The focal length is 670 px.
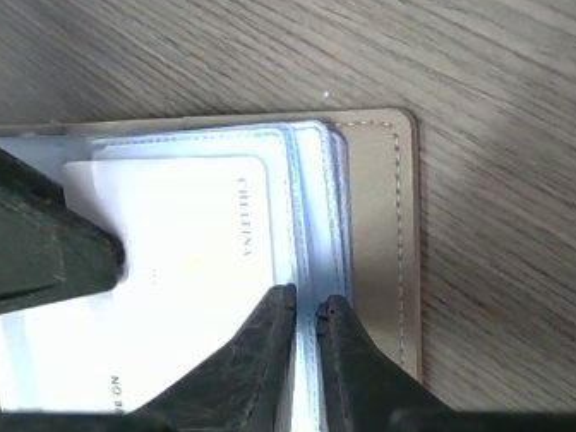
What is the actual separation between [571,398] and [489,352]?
1.8 centimetres

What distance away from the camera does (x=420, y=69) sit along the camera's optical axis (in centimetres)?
13.5

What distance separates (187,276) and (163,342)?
0.81 inches

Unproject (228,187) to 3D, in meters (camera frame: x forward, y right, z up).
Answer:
(0.155, -0.013, 0.006)

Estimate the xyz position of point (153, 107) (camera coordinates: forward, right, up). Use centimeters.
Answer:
(17.8, -3.5, 2.8)

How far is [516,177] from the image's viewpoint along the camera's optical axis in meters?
0.13

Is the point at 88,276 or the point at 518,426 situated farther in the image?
the point at 88,276

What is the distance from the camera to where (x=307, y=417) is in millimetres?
157

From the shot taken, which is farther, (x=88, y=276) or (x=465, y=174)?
(x=88, y=276)

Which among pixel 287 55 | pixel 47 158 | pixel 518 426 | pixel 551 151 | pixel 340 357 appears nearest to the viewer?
pixel 518 426

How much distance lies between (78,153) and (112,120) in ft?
0.04

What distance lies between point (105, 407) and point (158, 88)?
9.0cm

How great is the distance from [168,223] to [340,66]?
0.06 m

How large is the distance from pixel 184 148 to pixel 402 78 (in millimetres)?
55

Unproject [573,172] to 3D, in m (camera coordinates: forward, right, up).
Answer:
(0.122, 0.053, 0.008)

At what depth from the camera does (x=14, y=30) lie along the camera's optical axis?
0.669ft

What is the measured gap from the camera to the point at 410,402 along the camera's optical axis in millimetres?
84

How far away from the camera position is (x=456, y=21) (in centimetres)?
13.0

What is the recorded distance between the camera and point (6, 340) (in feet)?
0.67

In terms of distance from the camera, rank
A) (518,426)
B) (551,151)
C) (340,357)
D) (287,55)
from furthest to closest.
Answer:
(287,55)
(551,151)
(340,357)
(518,426)

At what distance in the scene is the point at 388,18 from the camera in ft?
0.45

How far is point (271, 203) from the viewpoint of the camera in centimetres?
15.0
